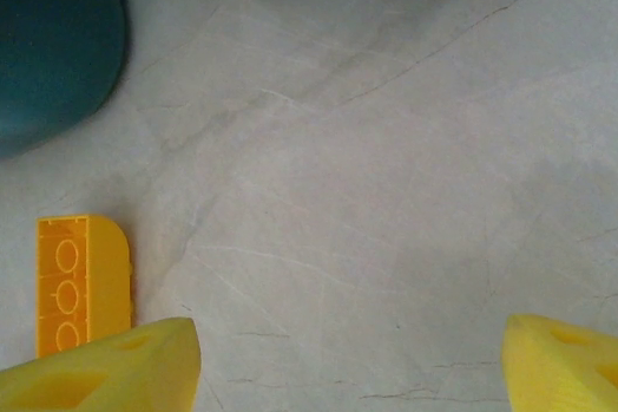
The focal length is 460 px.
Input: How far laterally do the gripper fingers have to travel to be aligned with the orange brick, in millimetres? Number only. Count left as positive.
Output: +105
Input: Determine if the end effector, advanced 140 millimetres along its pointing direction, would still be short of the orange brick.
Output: no
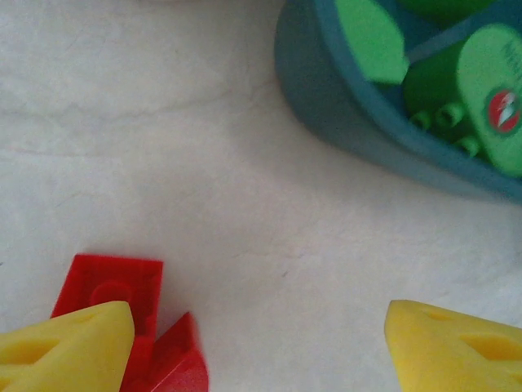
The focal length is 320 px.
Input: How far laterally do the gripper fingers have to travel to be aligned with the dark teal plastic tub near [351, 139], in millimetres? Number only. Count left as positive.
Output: -33
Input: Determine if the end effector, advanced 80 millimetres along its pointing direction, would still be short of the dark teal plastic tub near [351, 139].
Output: no
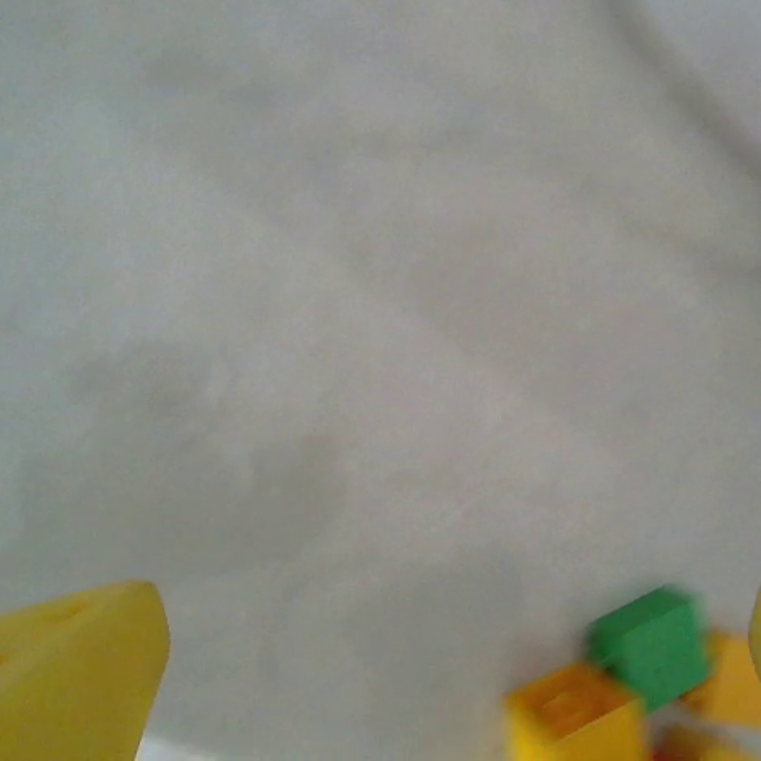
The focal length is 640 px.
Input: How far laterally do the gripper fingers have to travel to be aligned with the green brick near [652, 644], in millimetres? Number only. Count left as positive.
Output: -69
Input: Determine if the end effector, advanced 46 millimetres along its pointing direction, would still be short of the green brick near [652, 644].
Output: yes
